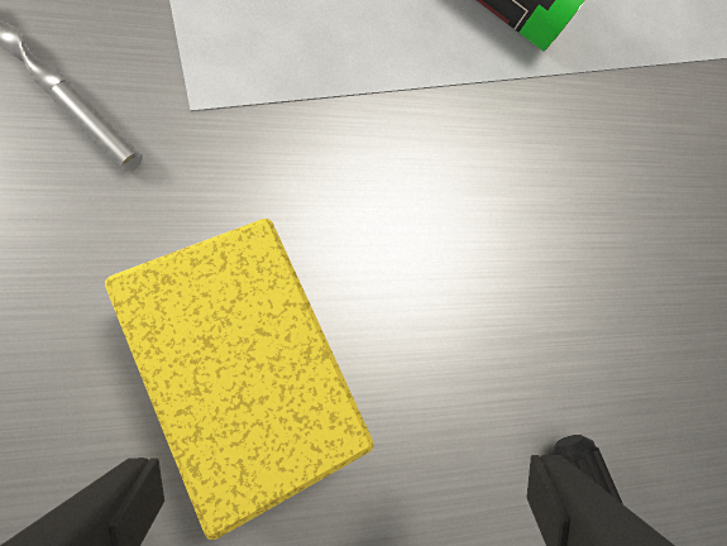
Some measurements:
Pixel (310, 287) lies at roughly 20.0cm from the camera.
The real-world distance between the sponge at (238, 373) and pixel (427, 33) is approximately 18.8cm.
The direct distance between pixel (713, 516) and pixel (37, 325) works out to 28.7cm.
